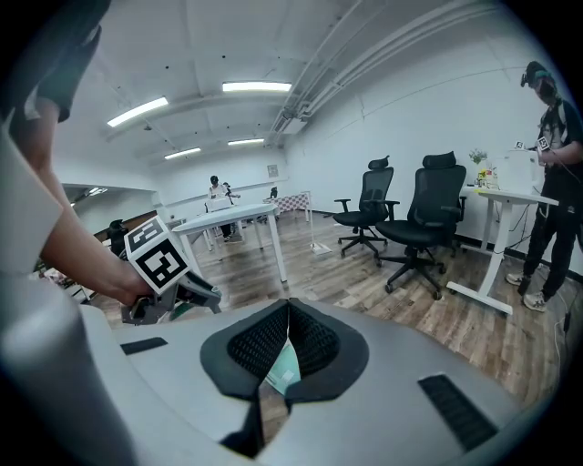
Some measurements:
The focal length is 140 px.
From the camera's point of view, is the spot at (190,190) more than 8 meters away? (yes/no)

no

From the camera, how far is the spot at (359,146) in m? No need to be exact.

Somewhere near 2.4 meters.

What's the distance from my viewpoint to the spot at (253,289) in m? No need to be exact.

Depth: 1.3 meters.

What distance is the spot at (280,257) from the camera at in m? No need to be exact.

The spot at (280,257) sits about 1.2 meters away.

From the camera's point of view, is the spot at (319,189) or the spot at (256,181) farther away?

The farther one is the spot at (256,181).

